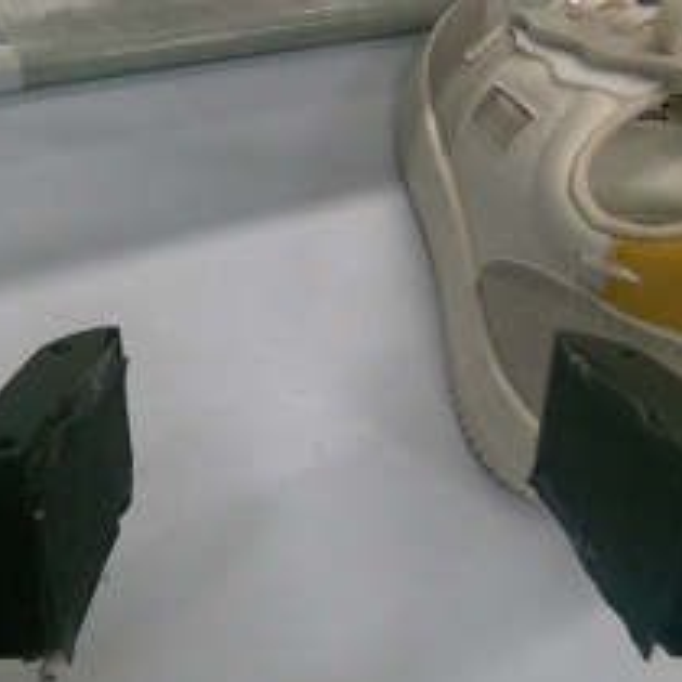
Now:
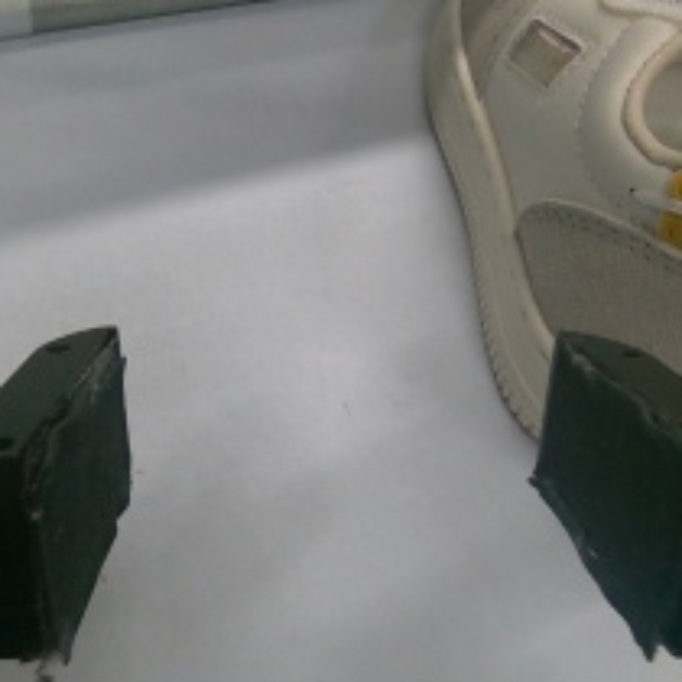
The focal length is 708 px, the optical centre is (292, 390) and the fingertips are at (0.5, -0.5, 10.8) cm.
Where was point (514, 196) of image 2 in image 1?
[476, 250]
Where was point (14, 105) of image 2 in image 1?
[6, 159]
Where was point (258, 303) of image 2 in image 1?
[235, 350]
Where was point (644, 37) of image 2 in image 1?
[590, 110]
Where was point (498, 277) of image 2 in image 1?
[462, 325]
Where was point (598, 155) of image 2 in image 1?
[547, 220]
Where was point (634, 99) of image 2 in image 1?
[580, 168]
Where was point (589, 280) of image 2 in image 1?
[541, 334]
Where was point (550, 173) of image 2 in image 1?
[506, 233]
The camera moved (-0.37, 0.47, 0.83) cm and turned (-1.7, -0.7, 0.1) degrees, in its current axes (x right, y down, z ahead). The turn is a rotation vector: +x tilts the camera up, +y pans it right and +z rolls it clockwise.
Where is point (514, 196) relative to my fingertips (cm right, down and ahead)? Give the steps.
In image 1: (476, 250)
Lens distortion: small
Corrected for the turn = (476, 250) rotated by (1.7, 0.7, -0.1) degrees = (486, 227)
Parallax in y = 227 - 196 = 31 px
Pixels from centre = 227 - 390 = -163 px
Depth = (focal length · move down - pixels from centre · move ahead) / parallax = (708 · 0.47 - (-163) · 0.83) / 31 = (332.76 - (-135.29)) / 31 = 468.05 / 31 = 15.1 cm
Right of the camera = (x - centre x) · depth / focal length = (514 - 292) · 15.1 / 708 = 4.7 cm
Down from the camera = (y - centre y) · depth / focal length = (196 - 390) · 15.1 / 708 = -4.1 cm
From the fingertips = (right, down, depth) - fingertips = (4.7, -4.1, 15.1) - (0.5, -0.5, 10.8) = (4.2, -3.6, 4.3) cm
Would closing now pinch that exact spot? no
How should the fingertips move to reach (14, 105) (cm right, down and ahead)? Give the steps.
In image 1: (6, 159)
Lens distortion: small
Corrected for the turn = (6, 159) rotated by (1.7, 0.7, -0.1) degrees = (13, 137)
Parallax in y = 137 - 105 = 32 px
Pixels from centre = 137 - 390 = -253 px
Depth = (focal length · move down - pixels from centre · move ahead) / parallax = (708 · 0.47 - (-253) · 0.83) / 32 = (332.76 - (-209.99)) / 32 = 542.75 / 32 = 17.0 cm
Right of the camera = (x - centre x) · depth / focal length = (14 - 292) · 17.0 / 708 = -6.7 cm
Down from the camera = (y - centre y) · depth / focal length = (105 - 390) · 17.0 / 708 = -6.8 cm
From the fingertips = (right, down, depth) - fingertips = (-6.7, -6.8, 17.0) - (0.5, -0.5, 10.8) = (-7.2, -6.3, 6.2) cm
Would closing now pinch that exact spot? no
